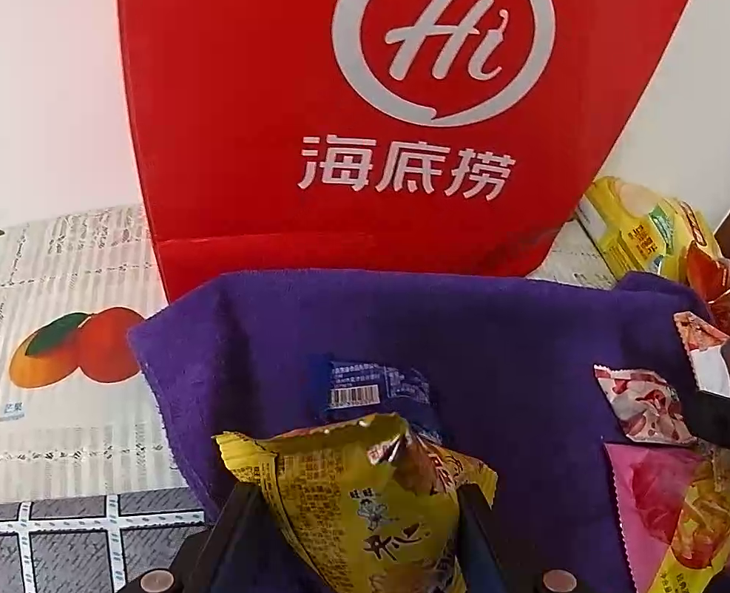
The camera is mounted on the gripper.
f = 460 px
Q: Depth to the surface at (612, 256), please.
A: I'd say 333 mm.
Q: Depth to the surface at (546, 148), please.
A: I'd say 194 mm.
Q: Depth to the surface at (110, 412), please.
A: I'd say 181 mm.
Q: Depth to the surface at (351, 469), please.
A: I'd say 93 mm.
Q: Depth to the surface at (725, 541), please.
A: I'd say 131 mm.
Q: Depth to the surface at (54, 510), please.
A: I'd say 141 mm.
